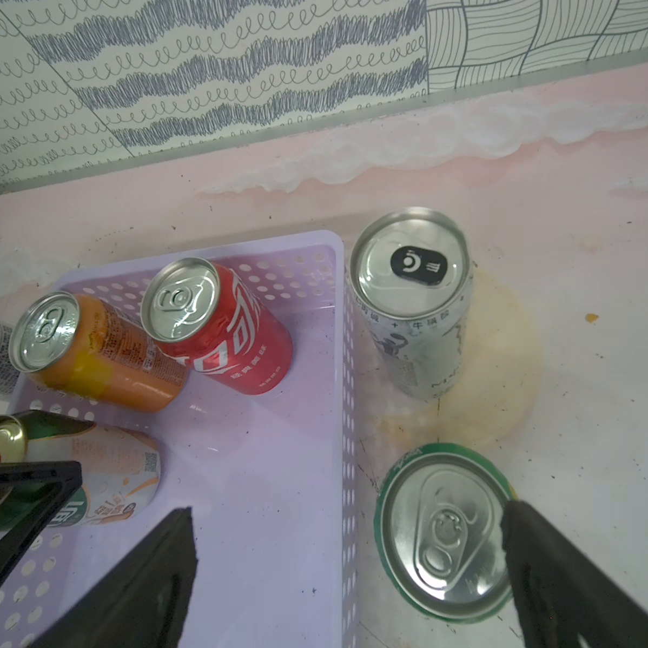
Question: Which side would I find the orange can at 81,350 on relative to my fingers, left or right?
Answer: Left

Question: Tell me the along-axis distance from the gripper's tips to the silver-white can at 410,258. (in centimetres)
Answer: Around 9.5 centimetres

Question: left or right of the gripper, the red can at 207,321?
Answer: Left

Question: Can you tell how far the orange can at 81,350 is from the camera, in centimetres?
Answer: Around 23.8 centimetres

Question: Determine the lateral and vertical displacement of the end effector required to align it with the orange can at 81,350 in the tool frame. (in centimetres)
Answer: 17.5 centimetres to the left, 3.7 centimetres down

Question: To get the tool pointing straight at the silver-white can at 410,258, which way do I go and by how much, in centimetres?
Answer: 2.8 centimetres to the right, 3.7 centimetres up

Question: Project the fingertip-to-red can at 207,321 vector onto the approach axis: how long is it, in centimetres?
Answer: Around 12.8 centimetres

